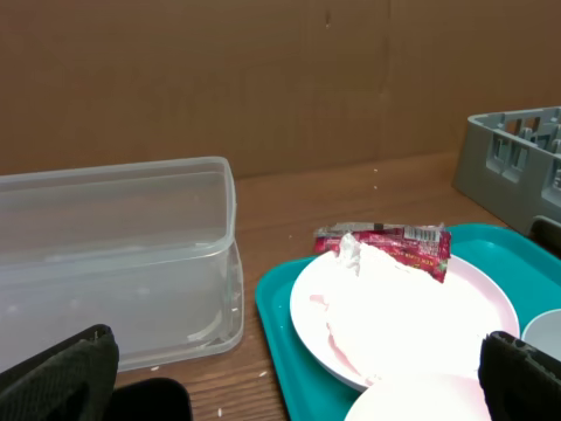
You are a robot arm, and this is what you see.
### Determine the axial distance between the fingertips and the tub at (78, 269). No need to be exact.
Approx. 5 inches.

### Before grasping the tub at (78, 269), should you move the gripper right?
Nope.

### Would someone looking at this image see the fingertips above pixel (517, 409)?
Yep.

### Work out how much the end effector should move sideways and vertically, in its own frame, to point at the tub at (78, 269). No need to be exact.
Left by 6 inches, then down by 3 inches.

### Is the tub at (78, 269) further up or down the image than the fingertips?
Up.

